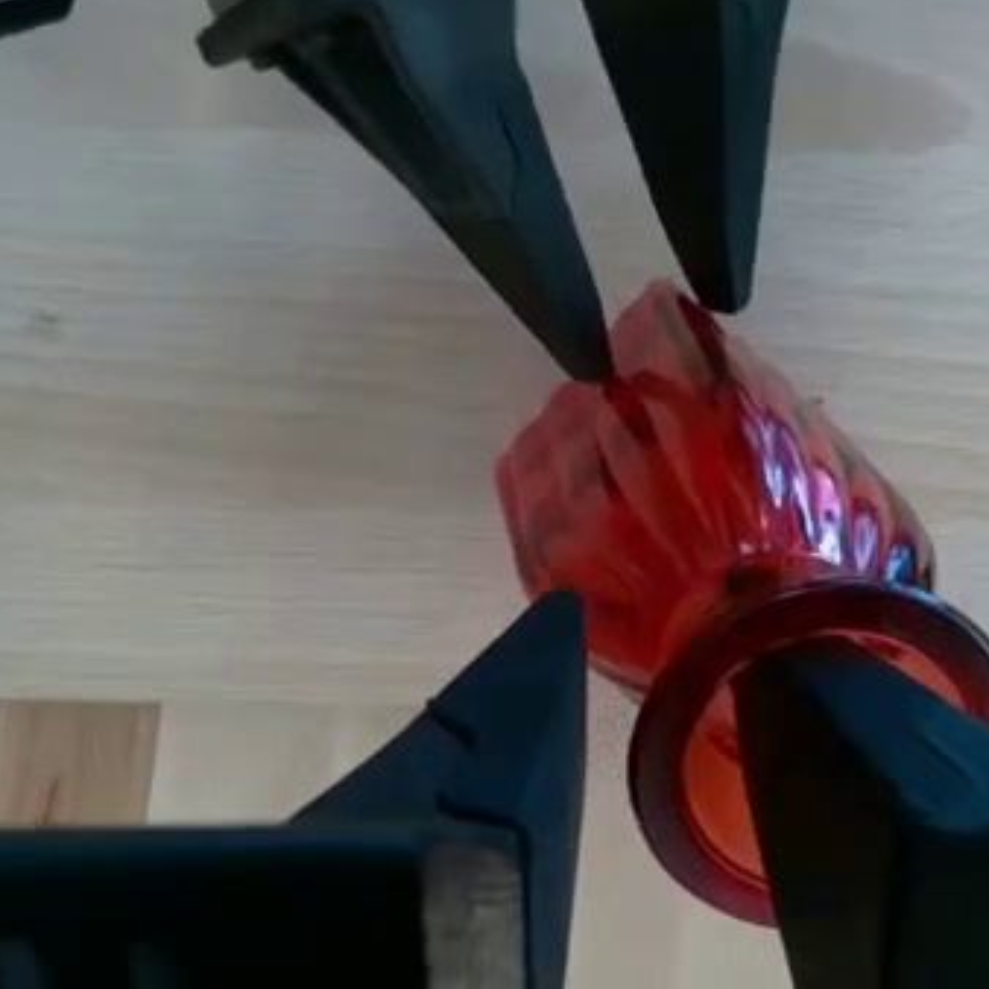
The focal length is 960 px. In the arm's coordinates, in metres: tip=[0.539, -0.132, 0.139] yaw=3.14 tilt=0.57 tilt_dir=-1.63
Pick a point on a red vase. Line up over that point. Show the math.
Red vase: at (703, 507)
Going straight down, the gripper lands at: (654, 628)
Offset right in the picture ≈ 0.007 m
Offset up in the picture ≈ 0.015 m
Picture right, in the arm's axes = (cos(yaw), sin(yaw)) = (cos(3.14), sin(3.14)) = (-1.000, 0.002)
Picture up, in the arm's axes = (-sin(yaw), cos(yaw)) = (-0.002, -1.000)
Move = offset right × picture right + offset up × picture up = 0.007 × (-1.000, 0.002) + 0.015 × (-0.002, -1.000) = (-0.007, -0.015) m
Target = tip + move = (0.539, -0.132) + (-0.007, -0.015) = (0.532, -0.147) m
Distance to move = √((-0.007)² + (-0.015)²) = 0.017 m
Already lined up (within 0.02 m)? 0.017 < 0.02, so yes
